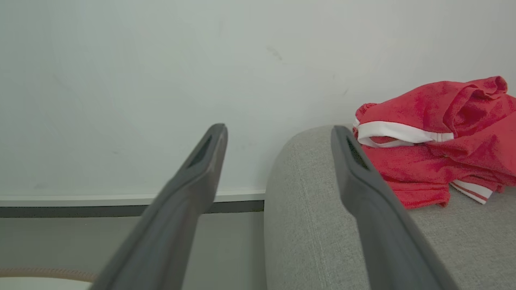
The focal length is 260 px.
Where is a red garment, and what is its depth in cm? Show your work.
Position in the image: (450, 134)
Edges: (432, 83), (464, 193)
Apparent span = √((464 - 432)² + (193 - 83)²) = 115 px
Real span ≈ 12.6 cm
Distance from the camera = focal length × real span / apparent span = 260 × 12.6 / 115 = 28.5 cm
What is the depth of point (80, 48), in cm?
48.3
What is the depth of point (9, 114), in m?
0.524
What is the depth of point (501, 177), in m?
0.263
